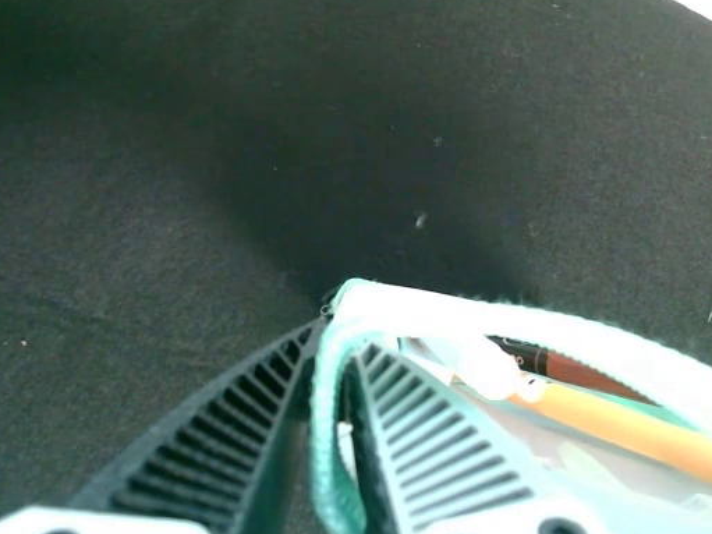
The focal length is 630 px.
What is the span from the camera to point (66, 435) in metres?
0.224

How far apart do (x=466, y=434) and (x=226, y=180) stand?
0.493ft

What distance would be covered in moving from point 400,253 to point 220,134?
0.254 feet

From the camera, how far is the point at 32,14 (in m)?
0.212

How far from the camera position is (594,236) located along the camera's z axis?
241mm

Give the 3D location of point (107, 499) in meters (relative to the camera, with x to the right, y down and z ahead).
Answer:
(-0.032, 0.030, 0.085)

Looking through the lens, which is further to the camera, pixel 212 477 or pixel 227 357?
pixel 227 357

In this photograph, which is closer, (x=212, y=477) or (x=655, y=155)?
(x=212, y=477)

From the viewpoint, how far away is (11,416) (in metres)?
0.221

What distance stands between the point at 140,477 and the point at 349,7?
182 mm

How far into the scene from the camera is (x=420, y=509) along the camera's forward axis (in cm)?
8.7

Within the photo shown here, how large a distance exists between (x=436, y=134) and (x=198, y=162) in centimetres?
8.6

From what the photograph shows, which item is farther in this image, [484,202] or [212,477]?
[484,202]

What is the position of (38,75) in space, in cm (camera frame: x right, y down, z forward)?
(-10.6, -6.4, 21.4)

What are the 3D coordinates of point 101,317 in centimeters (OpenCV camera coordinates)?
(-8.8, 1.7, 22.3)

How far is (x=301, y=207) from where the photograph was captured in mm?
229

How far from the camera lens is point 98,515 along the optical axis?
7.7 cm

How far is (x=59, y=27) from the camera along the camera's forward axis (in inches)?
8.36

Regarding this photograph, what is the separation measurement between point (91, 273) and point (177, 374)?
0.046 m

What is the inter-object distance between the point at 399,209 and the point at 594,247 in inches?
3.05

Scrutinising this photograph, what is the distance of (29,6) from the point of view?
21.1 centimetres
